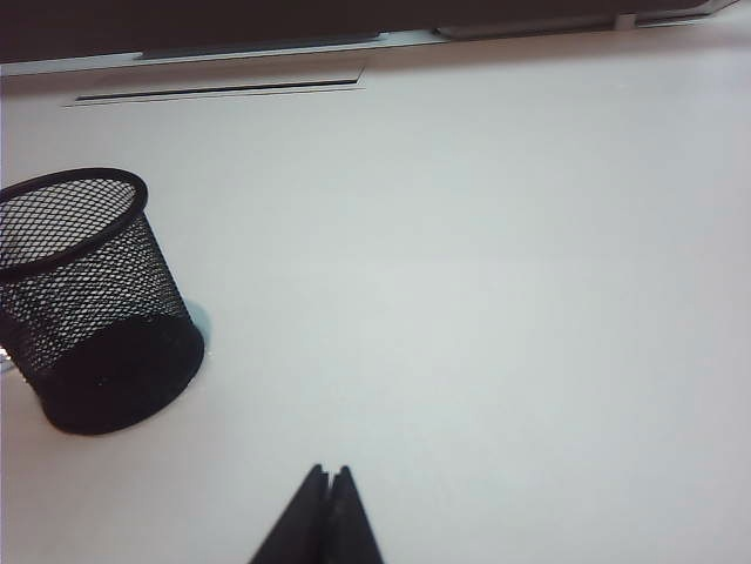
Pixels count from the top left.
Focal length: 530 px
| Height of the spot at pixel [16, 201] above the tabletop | 95 millimeters |
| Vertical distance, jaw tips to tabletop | 116 millimeters |
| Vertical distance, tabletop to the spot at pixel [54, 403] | 15 millimeters |
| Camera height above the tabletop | 203 millimeters |
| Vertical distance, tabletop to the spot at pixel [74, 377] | 32 millimeters |
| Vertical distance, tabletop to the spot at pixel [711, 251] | 0 millimeters |
